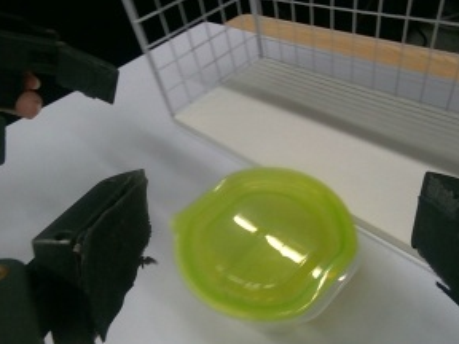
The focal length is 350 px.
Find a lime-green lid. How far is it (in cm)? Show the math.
Location: (266, 241)
Edges: (199, 296), (331, 191)
Span in the image = √((331 - 199)² + (296 - 191)²) = 169 px
Actual span ≈ 10.1 cm
Depth = focal length × actual span / span in the image = 350 × 10.1 / 169 = 20.9 cm
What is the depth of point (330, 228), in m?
0.202
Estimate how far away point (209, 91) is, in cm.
42.0
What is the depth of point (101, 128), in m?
0.431
